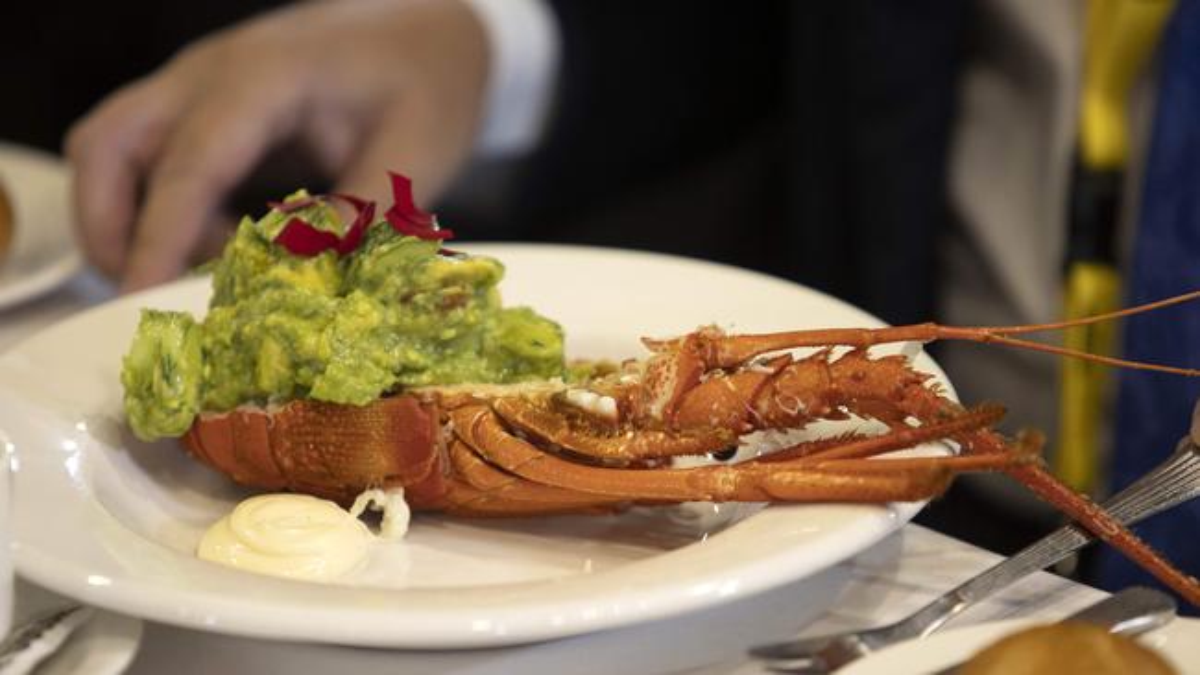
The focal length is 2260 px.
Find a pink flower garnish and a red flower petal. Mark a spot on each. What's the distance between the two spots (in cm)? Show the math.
Pink flower garnish: at (360, 224), depth ~ 64.4 cm
Red flower petal: at (324, 238), depth ~ 64.6 cm
Offset in the image plane ~ 1.2 cm
Depth offset = 64.6 - 64.4 = 0.2 cm
Distance = sqrt(offset in the image plane**2 + depth offset**2) = sqrt(1.2**2 + 0.2**2) = 1.2 cm
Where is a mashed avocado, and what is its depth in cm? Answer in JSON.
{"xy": [329, 329], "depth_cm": 62.3}
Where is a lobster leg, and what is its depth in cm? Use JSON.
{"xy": [706, 478], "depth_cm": 59.2}
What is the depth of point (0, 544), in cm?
54.4
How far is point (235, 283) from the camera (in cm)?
65.3
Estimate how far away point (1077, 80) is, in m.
0.875
